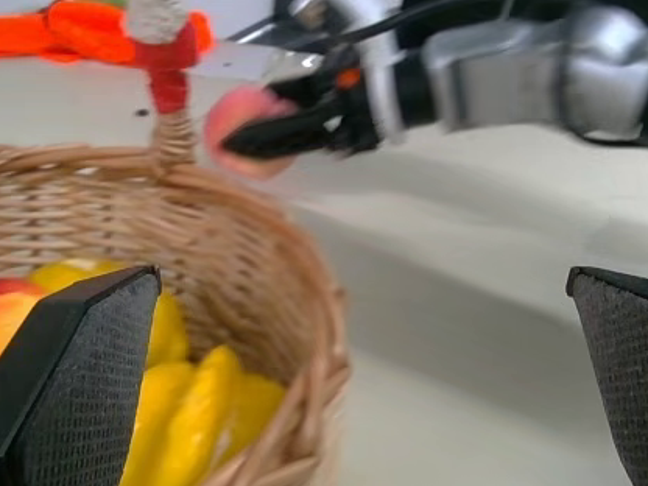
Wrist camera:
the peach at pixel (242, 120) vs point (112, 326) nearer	point (112, 326)
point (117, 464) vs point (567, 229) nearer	point (117, 464)
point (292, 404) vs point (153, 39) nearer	point (292, 404)
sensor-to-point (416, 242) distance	394 millimeters
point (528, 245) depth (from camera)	405 millimeters
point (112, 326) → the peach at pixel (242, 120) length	311 millimeters
